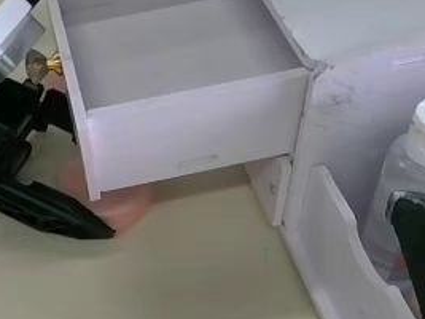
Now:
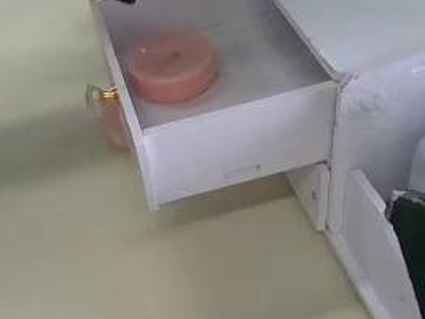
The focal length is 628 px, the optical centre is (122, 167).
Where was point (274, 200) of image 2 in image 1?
[226, 188]
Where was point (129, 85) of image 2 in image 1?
[75, 54]
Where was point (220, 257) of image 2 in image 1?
[165, 248]
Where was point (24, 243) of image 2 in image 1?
out of view
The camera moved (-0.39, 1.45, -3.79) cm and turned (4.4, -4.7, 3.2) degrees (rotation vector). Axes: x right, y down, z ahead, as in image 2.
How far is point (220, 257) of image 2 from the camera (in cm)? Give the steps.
Match in image 1: (165, 248)
Lens distortion: small
Without the rotation = (165, 248) rotated by (-4.4, 4.7, -3.2) degrees = (224, 295)
Parallax in y = 295 - 257 = 38 px
Pixels from centre = 295 - 167 = 128 px
Depth = (focal length * move down - pixels from centre * move ahead) / parallax = (628 * 1.45 - 128 * (-3.79)) / 38 = (910.6 - (-485.12)) / 38 = 1395.72 / 38 = 36.7 cm
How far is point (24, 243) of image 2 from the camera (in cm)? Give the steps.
Match in image 1: out of view, so can't triangulate
Depth by eye ≈ 39.8 cm
